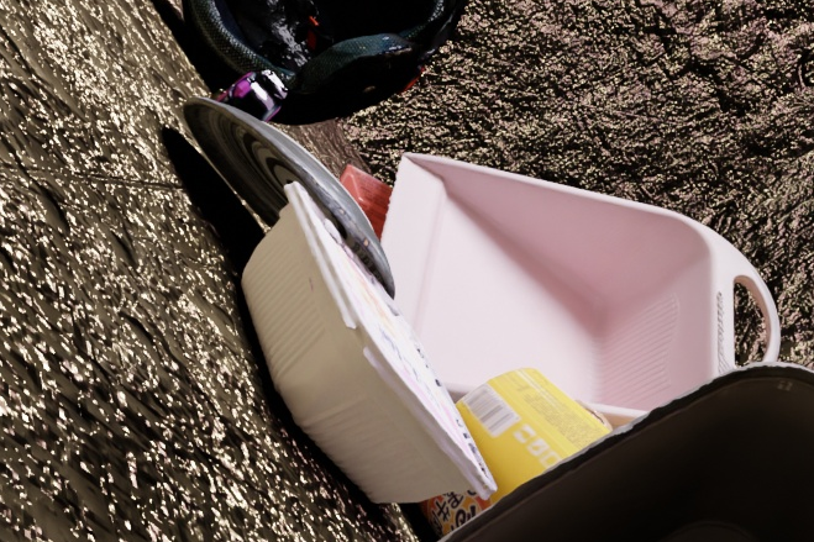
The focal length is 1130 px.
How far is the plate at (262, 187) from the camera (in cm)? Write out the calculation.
Edges: (185, 101), (394, 289)
Actual size ≈ 17.6 cm
Apparent size = √((394 − 185)² + (289 − 101)²) = 281 px
Distance = focal length × actual size / apparent size = 1130 × 17.6 / 281 = 70.8 cm
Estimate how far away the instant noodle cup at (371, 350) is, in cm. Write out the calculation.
Edges: (289, 183), (466, 491)
Actual size ≈ 18.7 cm
Apparent size = √((466 − 289)² + (491 − 183)²) = 355 px
Distance = focal length × actual size / apparent size = 1130 × 18.7 / 355 = 59.5 cm
